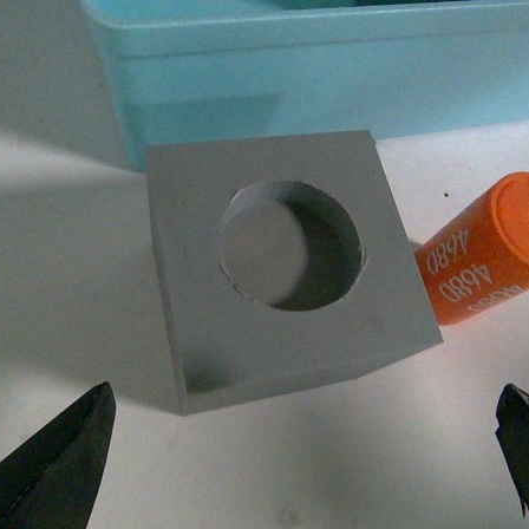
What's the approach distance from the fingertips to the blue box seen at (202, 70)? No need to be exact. 125 mm
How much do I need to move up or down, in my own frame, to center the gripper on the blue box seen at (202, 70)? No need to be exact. up by 52 mm
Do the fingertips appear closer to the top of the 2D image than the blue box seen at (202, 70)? no
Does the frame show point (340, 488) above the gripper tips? no
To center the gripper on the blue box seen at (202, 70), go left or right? left
